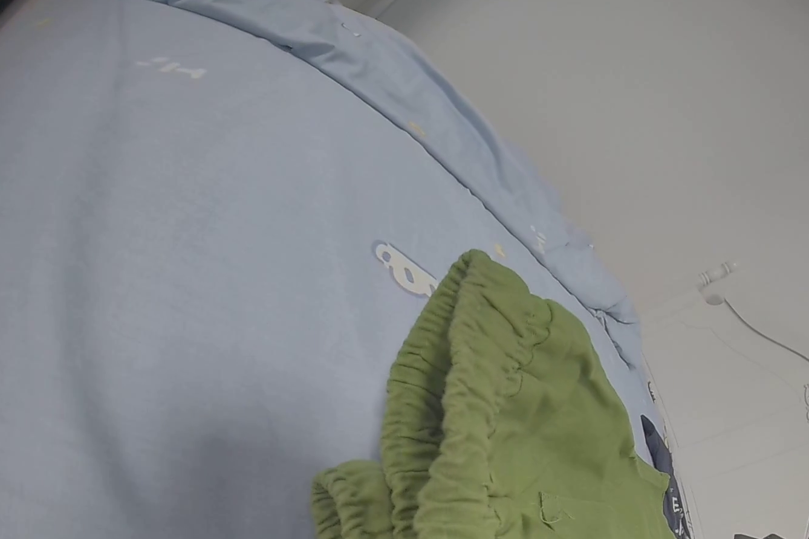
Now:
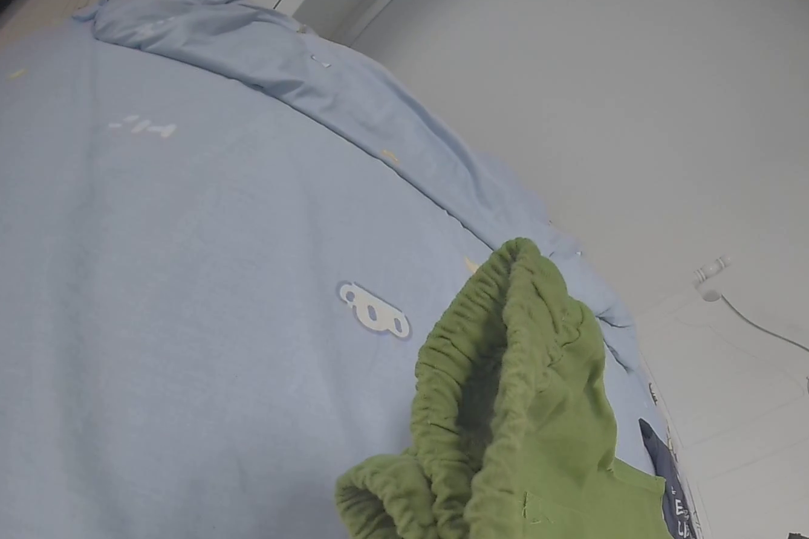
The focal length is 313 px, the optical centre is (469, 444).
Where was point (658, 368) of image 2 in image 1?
[658, 367]
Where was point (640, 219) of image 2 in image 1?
[649, 218]
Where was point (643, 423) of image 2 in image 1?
[644, 420]
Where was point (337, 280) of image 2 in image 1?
[372, 239]
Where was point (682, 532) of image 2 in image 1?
[678, 530]
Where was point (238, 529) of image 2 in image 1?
[265, 500]
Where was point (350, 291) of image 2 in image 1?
[386, 251]
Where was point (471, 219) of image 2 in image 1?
[492, 200]
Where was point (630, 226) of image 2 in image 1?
[638, 225]
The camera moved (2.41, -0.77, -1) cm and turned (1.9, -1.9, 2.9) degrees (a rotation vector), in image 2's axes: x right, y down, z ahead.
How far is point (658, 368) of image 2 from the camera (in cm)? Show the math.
Match in image 1: (658, 367)
Lens distortion: too large to triangulate
Depth ~ 109.4 cm
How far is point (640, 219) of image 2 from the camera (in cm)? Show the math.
Match in image 1: (649, 218)
Lens distortion: too large to triangulate
Depth ~ 123.0 cm
